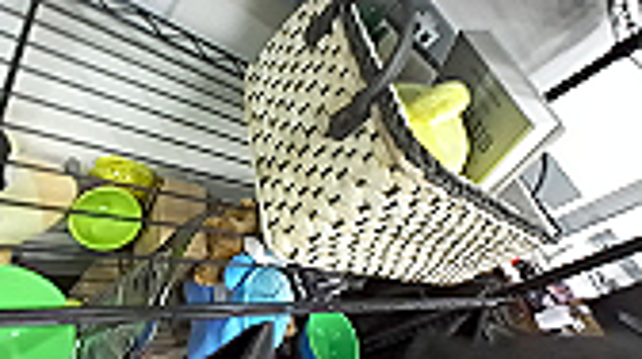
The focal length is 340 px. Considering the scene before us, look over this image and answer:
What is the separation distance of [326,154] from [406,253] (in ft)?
0.489

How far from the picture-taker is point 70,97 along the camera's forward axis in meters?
0.527

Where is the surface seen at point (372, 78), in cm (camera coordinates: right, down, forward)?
(4.7, -9.4, 29.0)

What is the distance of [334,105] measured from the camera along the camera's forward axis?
1.017ft

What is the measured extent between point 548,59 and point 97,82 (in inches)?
32.94

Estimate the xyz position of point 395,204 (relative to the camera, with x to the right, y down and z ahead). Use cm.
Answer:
(6.3, 1.2, 27.3)

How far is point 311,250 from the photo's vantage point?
0.320 m

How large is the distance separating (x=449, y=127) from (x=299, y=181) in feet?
0.584

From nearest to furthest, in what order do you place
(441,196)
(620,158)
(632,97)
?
1. (441,196)
2. (632,97)
3. (620,158)

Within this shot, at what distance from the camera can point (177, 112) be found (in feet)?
1.956

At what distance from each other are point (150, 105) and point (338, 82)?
1.285ft

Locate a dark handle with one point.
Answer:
(391,78)

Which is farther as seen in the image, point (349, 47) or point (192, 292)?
point (192, 292)

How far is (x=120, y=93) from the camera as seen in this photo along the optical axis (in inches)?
21.23

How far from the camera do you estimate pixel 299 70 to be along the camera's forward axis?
36.4 cm

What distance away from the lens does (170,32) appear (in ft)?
1.567

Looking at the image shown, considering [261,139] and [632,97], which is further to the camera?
[632,97]

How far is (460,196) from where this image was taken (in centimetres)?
28.1
